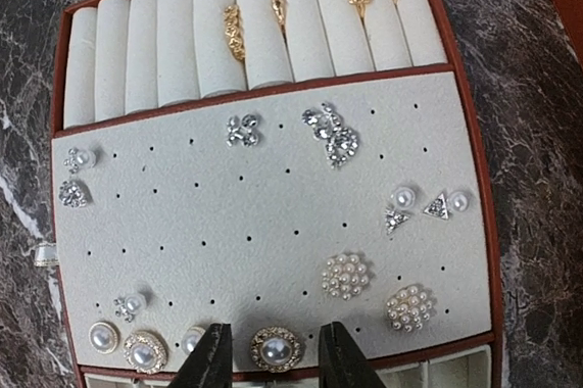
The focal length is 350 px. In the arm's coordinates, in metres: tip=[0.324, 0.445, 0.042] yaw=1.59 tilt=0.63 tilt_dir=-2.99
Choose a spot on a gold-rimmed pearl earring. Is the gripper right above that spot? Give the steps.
Gold-rimmed pearl earring: at (277, 349)
Spot straight below the gripper: (276, 336)
Gap right in the picture ~ 0.000 m
Gap up in the picture ~ -0.004 m
Picture right, in the arm's axes = (cos(yaw), sin(yaw)) = (cos(1.59), sin(1.59)) = (-0.019, 1.000)
Picture up, in the arm's axes = (-sin(yaw), cos(yaw)) = (-1.000, -0.019)
Move = gap right * picture right + gap up * picture up = 0.000 * (-0.019, 1.000) + (-0.004) * (-1.000, -0.019) = (0.004, 0.000) m
New position = tip + move = (0.324, 0.445) + (0.004, 0.000) = (0.328, 0.445) m
Distance to move = sqrt(0.004**2 + 0.000**2) = 0.004 m
Lined up (within 0.02 m)? 0.004 < 0.02, so yes
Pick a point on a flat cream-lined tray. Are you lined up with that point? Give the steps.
Flat cream-lined tray: at (58, 119)
Spot straight below the gripper: (276, 336)
Gap right in the picture ~ -0.087 m
Gap up in the picture ~ 0.073 m
Picture right, in the arm's axes = (cos(yaw), sin(yaw)) = (cos(1.59), sin(1.59)) = (-0.019, 1.000)
Picture up, in the arm's axes = (-sin(yaw), cos(yaw)) = (-1.000, -0.019)
Move = gap right * picture right + gap up * picture up = -0.087 * (-0.019, 1.000) + 0.073 * (-1.000, -0.019) = (-0.071, -0.088) m
New position = tip + move = (0.324, 0.445) + (-0.071, -0.088) = (0.253, 0.357) m
Distance to move = sqrt((-0.071)**2 + (-0.088)**2) = 0.113 m
Lined up (within 0.02 m)? 0.113 >= 0.02, so no
